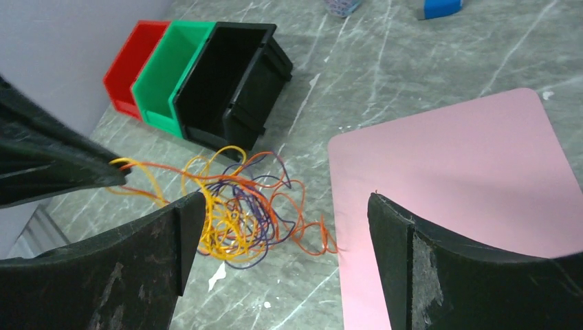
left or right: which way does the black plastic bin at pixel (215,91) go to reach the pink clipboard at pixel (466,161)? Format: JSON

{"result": "right"}

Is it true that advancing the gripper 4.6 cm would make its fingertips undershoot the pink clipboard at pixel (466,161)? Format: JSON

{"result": true}

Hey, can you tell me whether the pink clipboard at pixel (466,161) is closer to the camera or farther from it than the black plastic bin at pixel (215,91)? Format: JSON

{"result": "closer"}

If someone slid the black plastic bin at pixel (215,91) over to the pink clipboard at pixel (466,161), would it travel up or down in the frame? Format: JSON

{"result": "down"}

